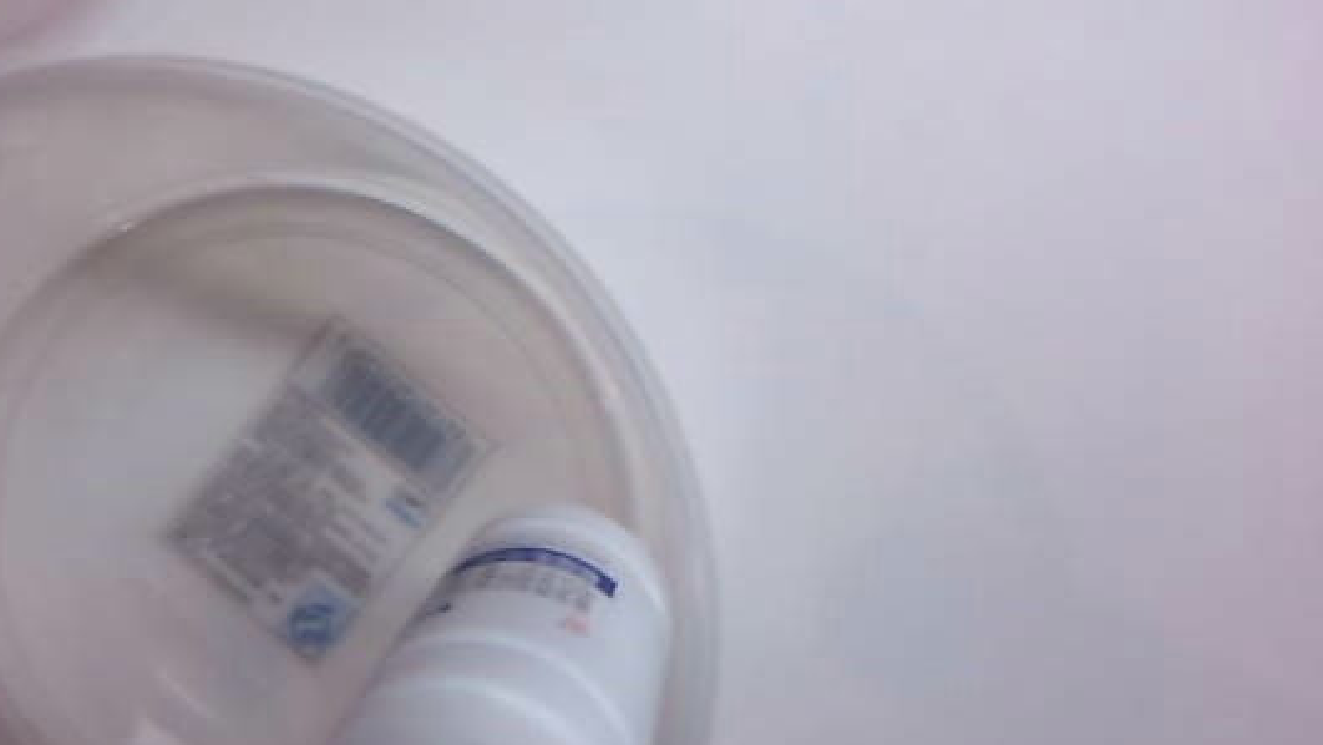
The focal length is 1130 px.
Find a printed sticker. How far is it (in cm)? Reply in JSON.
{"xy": [330, 487], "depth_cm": 23.1}
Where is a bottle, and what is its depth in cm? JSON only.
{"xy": [504, 716], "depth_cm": 10.8}
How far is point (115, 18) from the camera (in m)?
0.230
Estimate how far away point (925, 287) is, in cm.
22.5
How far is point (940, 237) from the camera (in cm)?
22.4
